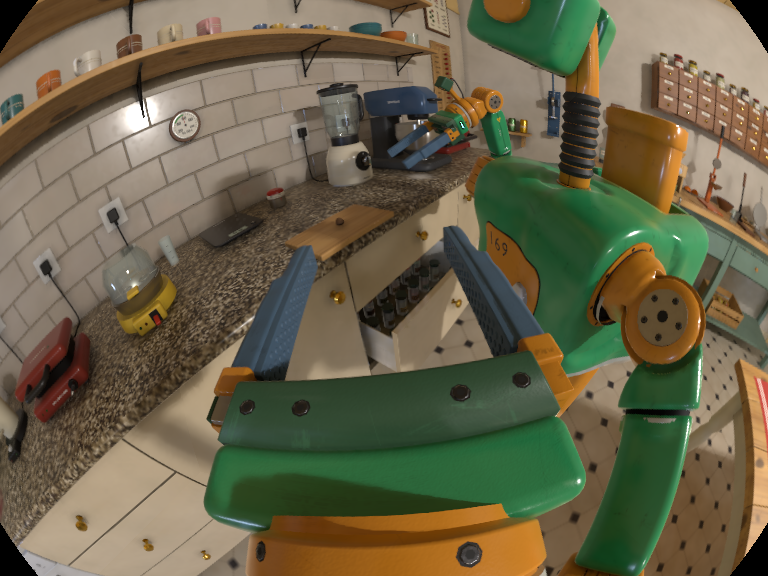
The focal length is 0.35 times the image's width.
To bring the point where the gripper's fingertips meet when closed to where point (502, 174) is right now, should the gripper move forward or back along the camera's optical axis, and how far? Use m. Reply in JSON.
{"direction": "forward", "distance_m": 0.126}

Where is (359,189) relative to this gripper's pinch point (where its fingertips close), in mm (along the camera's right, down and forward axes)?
(-80, -309, 712)

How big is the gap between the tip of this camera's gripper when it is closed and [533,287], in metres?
0.18

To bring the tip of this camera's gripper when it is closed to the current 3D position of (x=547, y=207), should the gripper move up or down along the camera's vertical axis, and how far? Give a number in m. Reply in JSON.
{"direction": "up", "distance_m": 0.050}

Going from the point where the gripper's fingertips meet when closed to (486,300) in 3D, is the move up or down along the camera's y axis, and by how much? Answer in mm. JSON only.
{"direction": "down", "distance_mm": 30}

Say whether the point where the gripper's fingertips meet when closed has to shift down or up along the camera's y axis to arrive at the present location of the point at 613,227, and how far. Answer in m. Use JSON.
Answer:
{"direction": "up", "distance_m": 0.022}

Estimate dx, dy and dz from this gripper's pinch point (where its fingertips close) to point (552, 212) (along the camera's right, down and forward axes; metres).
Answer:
(0.158, -0.044, 0.043)

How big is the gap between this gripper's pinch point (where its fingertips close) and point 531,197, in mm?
188

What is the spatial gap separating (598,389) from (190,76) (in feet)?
7.24

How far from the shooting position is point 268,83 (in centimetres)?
74.9

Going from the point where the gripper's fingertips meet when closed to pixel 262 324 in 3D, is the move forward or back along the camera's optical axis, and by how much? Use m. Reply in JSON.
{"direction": "back", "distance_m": 0.065}

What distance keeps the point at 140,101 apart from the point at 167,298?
0.64 metres

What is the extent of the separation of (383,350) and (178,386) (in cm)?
56.9

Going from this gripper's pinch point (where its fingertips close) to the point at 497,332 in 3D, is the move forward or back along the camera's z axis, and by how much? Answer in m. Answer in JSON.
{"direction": "back", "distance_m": 0.078}

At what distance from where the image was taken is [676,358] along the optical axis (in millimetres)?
100

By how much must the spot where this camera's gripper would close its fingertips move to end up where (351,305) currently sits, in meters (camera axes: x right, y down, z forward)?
(-0.078, 0.069, 0.509)

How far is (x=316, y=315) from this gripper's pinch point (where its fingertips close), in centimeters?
45.3

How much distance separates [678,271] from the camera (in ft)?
0.56

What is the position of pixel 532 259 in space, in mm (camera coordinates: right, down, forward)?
(149, -29, 243)

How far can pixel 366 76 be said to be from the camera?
3.521 ft
